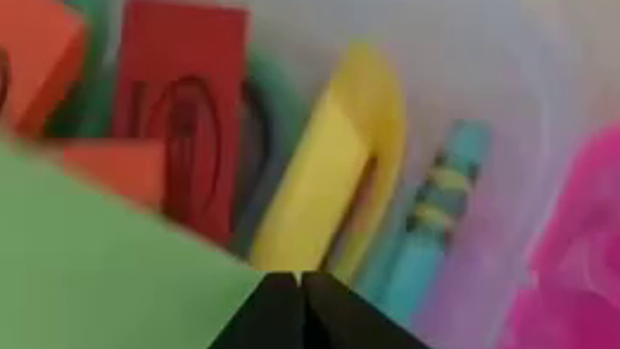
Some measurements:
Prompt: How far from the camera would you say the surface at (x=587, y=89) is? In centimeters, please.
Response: 15.3 cm

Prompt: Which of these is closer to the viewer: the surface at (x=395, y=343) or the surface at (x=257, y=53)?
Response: the surface at (x=395, y=343)

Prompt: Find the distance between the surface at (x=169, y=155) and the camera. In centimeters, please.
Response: 11.5 cm

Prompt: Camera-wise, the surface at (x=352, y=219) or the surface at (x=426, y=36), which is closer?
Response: the surface at (x=352, y=219)

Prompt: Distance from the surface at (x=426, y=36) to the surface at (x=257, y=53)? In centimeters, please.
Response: 3.6 cm

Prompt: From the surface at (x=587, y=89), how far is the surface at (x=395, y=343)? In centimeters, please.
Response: 8.9 cm

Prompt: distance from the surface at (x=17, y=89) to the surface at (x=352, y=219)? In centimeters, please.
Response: 5.5 cm

